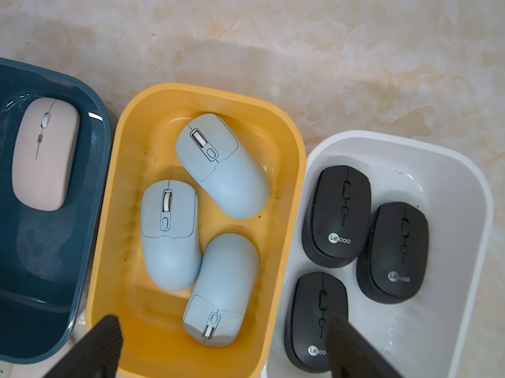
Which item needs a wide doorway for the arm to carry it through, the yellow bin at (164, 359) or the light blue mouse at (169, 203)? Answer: The yellow bin.
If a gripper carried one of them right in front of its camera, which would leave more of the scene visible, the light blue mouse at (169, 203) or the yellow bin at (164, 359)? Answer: The light blue mouse.
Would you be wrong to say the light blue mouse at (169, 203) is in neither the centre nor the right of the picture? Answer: No.
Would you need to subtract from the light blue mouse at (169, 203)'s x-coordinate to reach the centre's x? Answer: No.
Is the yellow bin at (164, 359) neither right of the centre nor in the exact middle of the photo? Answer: Yes.
